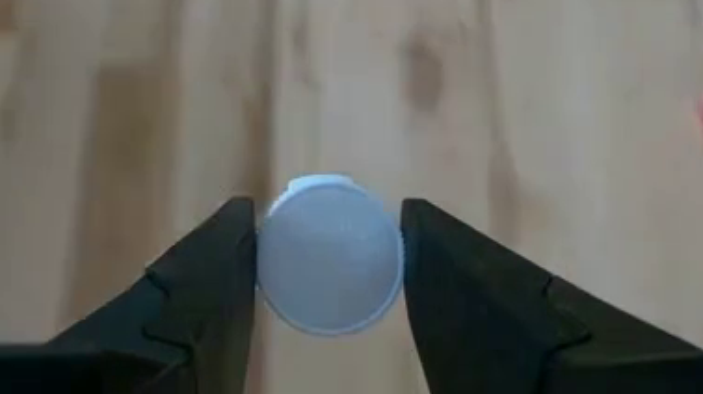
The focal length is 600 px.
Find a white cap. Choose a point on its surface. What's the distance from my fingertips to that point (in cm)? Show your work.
Where the fingertips would meet: at (338, 229), depth: about 11.0 cm
White cap: at (330, 238), depth: about 10.1 cm
Ahead = object depth - fingertip depth = 10.1 - 11.0 = -0.9 cm
Right of the fingertips: about -0.2 cm
Down from the fingertips: about 0.0 cm
Distance = sqrt(ahead^2 + right^2 + down^2) = sqrt((-0.9)^2 + (-0.2)^2 + 0.0^2) = 0.9 cm
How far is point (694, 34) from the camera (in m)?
0.256
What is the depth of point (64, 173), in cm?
27.5
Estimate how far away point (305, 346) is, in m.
0.241
